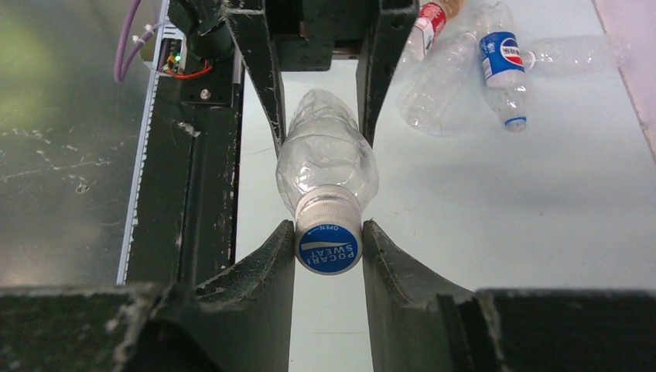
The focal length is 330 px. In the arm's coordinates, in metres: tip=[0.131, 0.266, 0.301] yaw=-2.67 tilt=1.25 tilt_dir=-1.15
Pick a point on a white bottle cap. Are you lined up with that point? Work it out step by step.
White bottle cap: at (329, 212)
Where the gripper would land if it went straight down: (329, 226)
Error right in the image ≈ -0.001 m
Error up in the image ≈ 0.002 m
Image right, in the arm's axes = (cos(yaw), sin(yaw)) = (cos(-2.67), sin(-2.67)) = (-0.891, -0.454)
Image up, in the arm's axes = (-sin(yaw), cos(yaw)) = (0.454, -0.891)
Move = error right × image right + error up × image up = -0.001 × (-0.891, -0.454) + 0.002 × (0.454, -0.891) = (0.002, -0.001) m
Goal = tip + move = (0.131, 0.266) + (0.002, -0.001) = (0.133, 0.265) m
Length of the move = √(0.002² + (-0.001)²) = 0.002 m
Lined up (within 0.02 m)? 0.002 < 0.02, so yes
